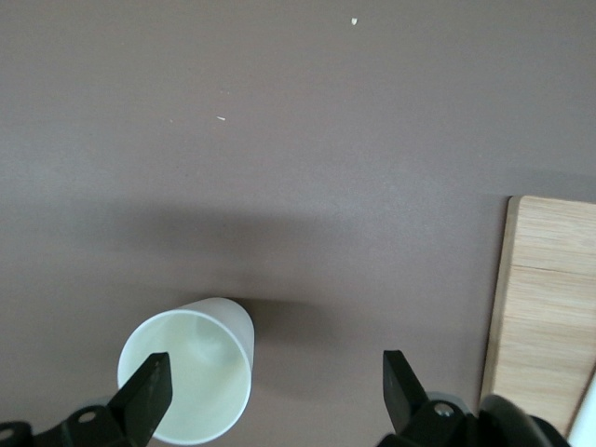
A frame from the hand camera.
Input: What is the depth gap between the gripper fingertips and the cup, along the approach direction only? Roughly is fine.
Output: About 11 centimetres
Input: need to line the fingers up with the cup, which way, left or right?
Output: Left
